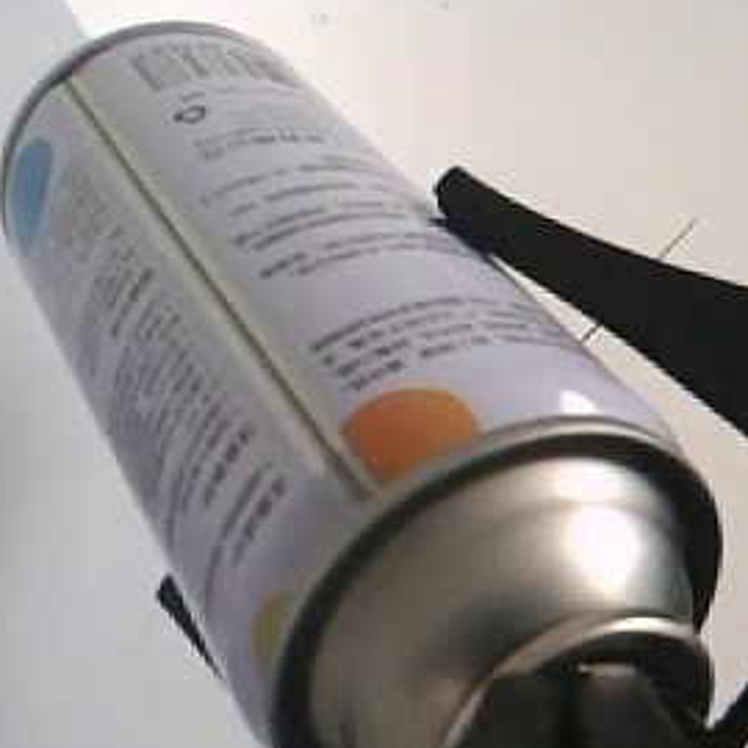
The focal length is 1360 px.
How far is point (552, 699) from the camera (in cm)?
10.9
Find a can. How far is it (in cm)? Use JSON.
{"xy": [408, 497], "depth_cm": 12.6}
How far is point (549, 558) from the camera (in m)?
0.13
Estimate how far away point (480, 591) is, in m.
0.13
